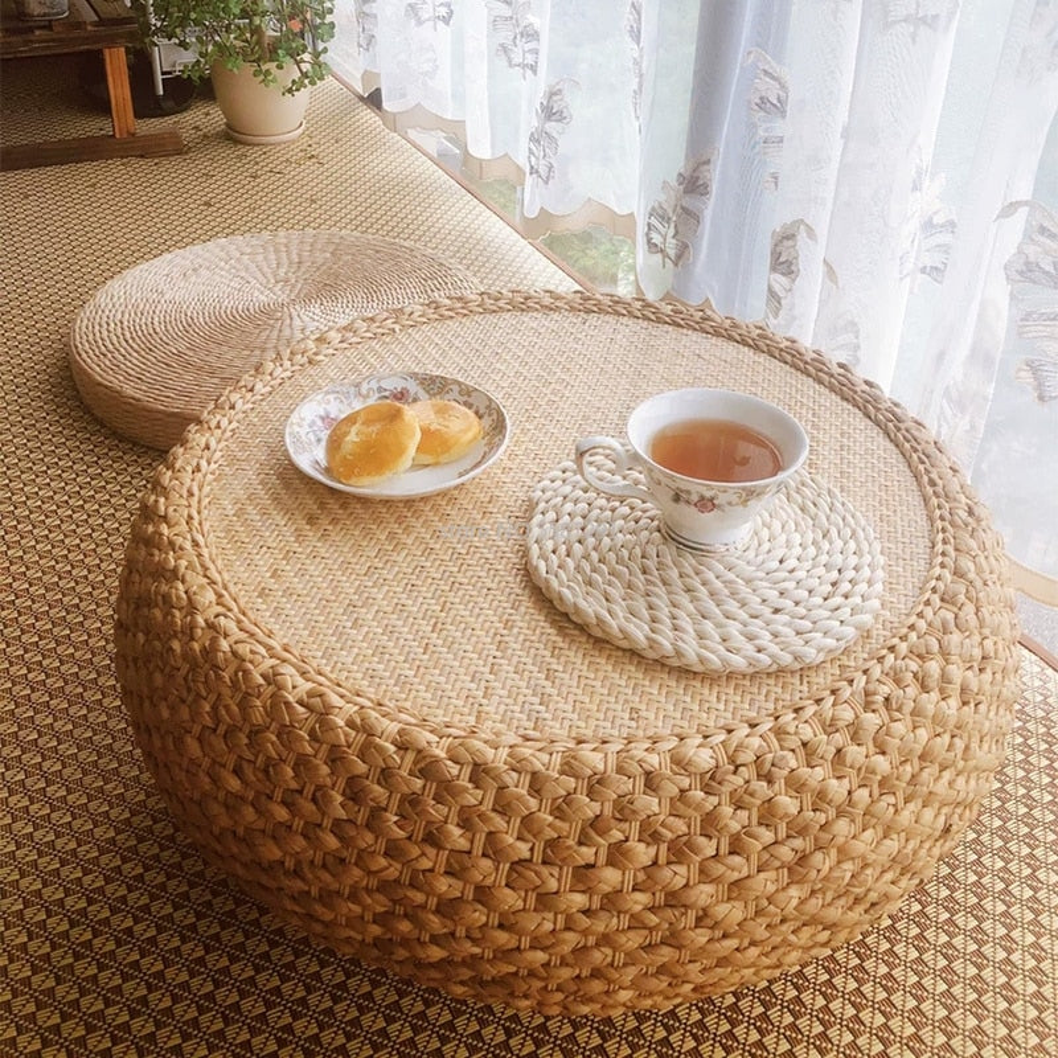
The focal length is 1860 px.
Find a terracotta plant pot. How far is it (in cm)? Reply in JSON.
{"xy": [259, 106], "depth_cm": 224.3}
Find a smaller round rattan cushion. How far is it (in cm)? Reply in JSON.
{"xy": [233, 319], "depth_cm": 164.1}
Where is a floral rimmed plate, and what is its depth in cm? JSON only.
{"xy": [402, 392], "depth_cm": 118.5}
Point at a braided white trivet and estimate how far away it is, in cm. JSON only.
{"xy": [709, 593], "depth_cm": 103.0}
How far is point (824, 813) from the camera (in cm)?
95.7
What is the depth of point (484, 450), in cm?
114.7
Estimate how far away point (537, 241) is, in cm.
203.1
